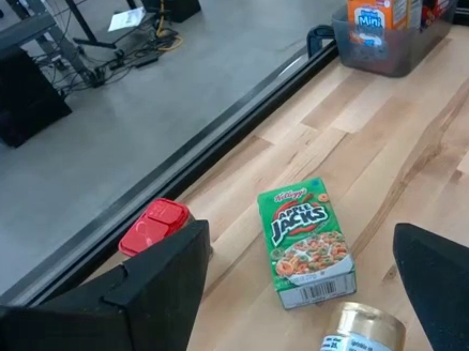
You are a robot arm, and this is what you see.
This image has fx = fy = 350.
Operator: A card covers exactly one half of the image, left or right. Which half must it be if the part of the green cereal box seen at (306, 242) is showing?
Robot: Left.
Operator: To approach the gold-lidded jar seen at (360, 338) from its side facing away from the gripper, should you come in from the right or left, in the camera's view?
Robot: Right.
Operator: Should someone push the gold-lidded jar seen at (360, 338) rightward, as the camera sees it, to bring it within the gripper's reach?
Robot: No.
